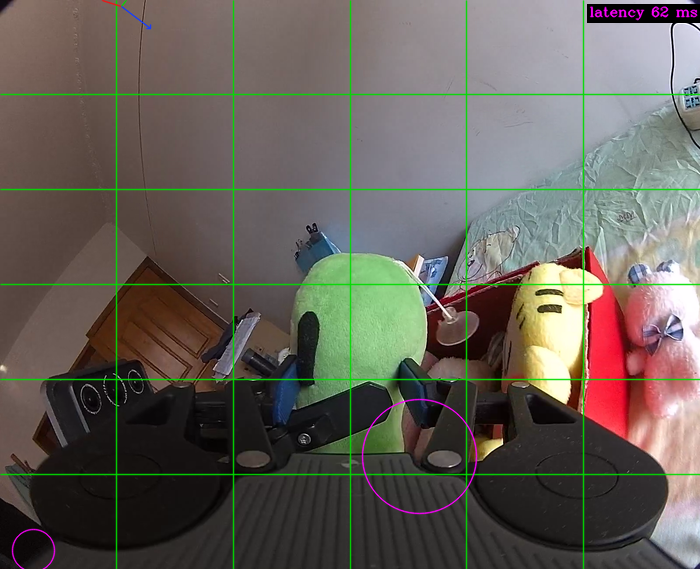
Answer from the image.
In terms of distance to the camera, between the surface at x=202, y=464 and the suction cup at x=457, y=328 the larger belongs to the suction cup at x=457, y=328.
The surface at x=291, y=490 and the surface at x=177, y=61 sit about 113.3 centimeters from each other.
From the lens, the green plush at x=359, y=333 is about 13.7 centimeters away.
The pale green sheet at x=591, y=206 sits 40.3 centimeters from the camera.
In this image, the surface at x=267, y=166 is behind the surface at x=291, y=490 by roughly 90.7 centimeters.
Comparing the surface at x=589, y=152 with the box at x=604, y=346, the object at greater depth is the surface at x=589, y=152.
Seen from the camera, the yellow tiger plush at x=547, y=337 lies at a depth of 17.3 centimeters.
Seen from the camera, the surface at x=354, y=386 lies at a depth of 13.1 centimeters.
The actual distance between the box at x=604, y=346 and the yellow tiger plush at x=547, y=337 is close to 6.1 centimeters.
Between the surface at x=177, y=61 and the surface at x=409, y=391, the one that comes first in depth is the surface at x=409, y=391.
